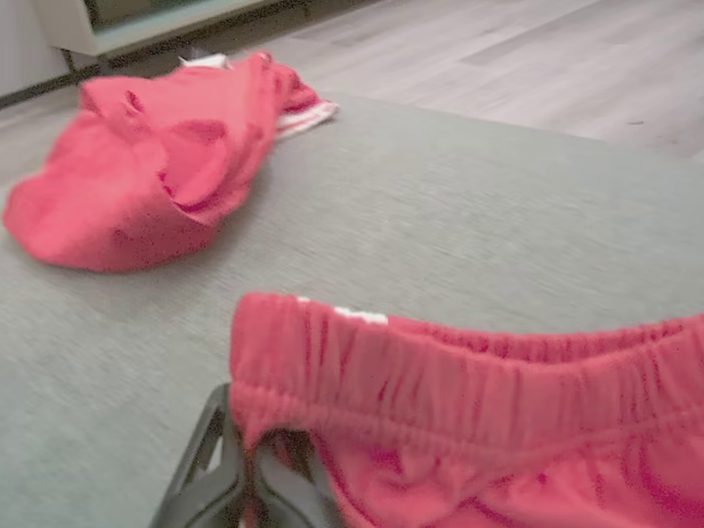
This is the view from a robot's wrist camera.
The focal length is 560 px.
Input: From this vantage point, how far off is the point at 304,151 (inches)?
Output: 14.9 inches
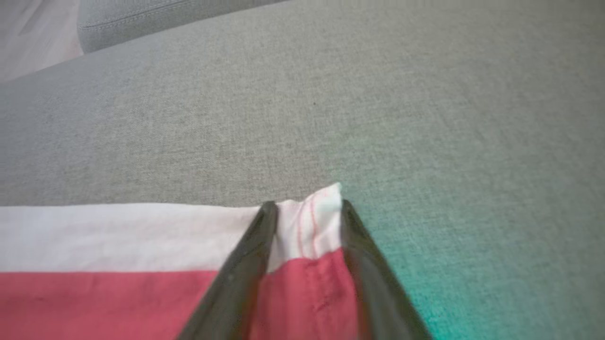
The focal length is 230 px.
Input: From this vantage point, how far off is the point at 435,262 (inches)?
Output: 3.7 inches
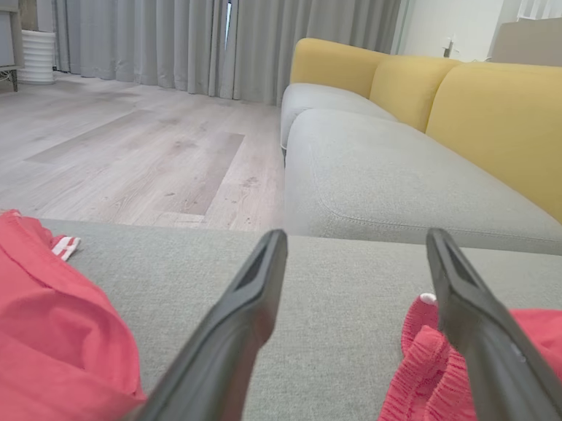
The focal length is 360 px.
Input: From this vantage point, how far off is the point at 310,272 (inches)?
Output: 13.2 inches
